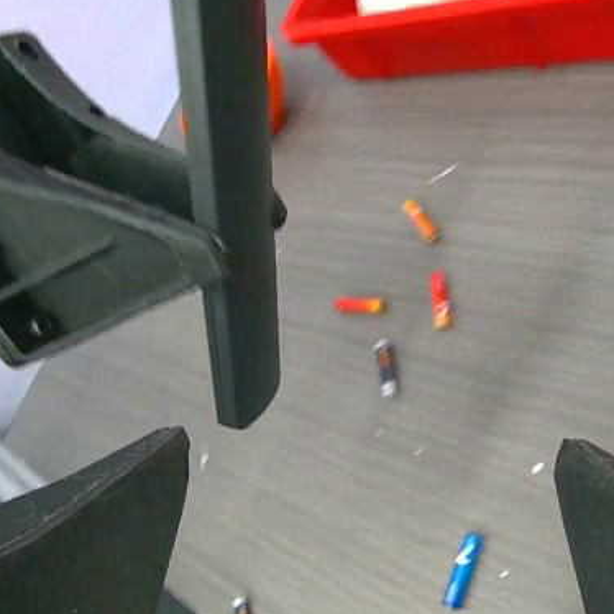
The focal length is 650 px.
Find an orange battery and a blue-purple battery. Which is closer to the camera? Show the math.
Orange battery: pixel (424, 224), depth: about 46.4 cm
Blue-purple battery: pixel (465, 563), depth: about 36.2 cm
Comparison: 36.2 < 46.4
Closer: blue-purple battery
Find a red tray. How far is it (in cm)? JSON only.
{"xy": [570, 18], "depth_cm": 40.1}
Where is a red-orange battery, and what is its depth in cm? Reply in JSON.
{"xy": [439, 288], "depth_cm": 44.0}
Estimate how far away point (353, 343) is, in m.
0.474
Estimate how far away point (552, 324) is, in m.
0.394
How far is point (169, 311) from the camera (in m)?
0.614
